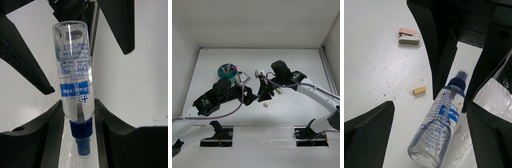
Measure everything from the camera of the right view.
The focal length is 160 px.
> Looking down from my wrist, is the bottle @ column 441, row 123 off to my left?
No
